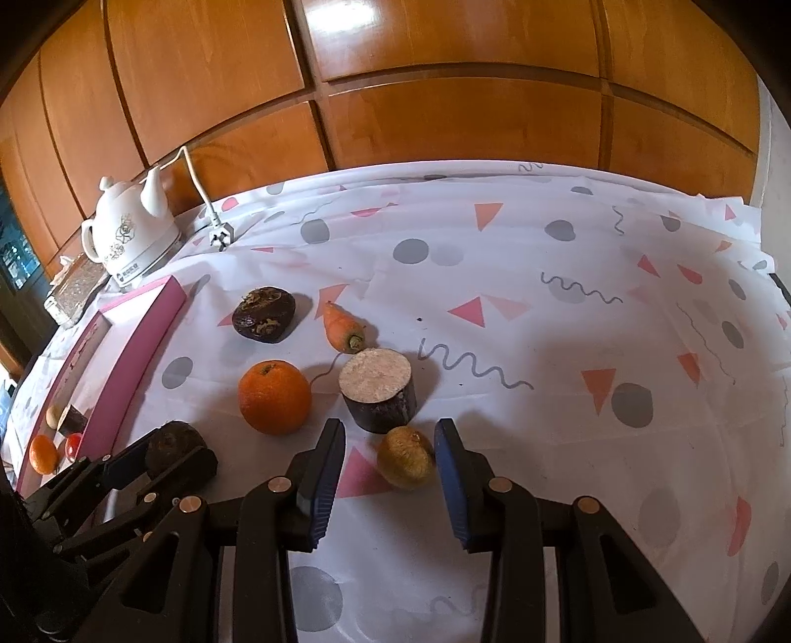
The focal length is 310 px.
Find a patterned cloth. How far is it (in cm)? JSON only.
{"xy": [568, 322], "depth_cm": 17.5}
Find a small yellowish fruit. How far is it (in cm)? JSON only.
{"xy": [406, 457], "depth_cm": 11.5}
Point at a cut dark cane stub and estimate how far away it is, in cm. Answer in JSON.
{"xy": [379, 390], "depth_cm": 13.4}
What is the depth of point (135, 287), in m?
0.365
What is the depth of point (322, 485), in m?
0.080
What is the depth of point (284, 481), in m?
0.077
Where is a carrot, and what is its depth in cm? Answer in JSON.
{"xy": [343, 326], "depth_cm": 18.0}
